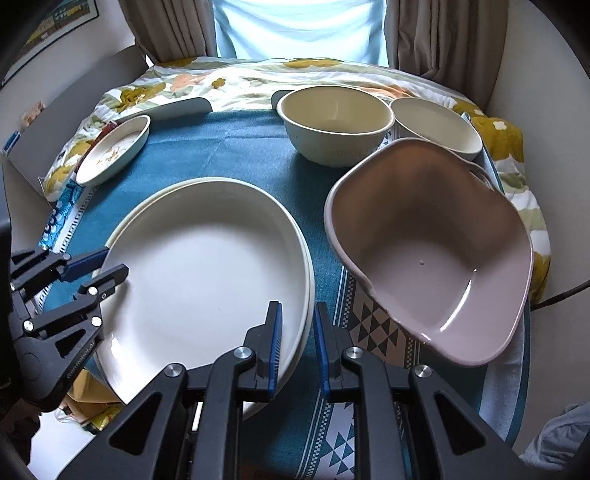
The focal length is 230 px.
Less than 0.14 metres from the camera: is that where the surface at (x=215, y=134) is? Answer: nope
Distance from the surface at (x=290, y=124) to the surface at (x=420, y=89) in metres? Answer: 0.888
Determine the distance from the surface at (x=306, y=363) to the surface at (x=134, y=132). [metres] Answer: 0.483
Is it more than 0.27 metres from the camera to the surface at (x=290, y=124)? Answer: nope
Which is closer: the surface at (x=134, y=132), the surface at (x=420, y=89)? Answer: surface at (x=134, y=132)
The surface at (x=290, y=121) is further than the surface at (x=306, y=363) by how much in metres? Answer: 0.029
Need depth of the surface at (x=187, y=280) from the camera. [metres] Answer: 0.157
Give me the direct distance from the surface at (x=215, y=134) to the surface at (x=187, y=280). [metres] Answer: 0.221
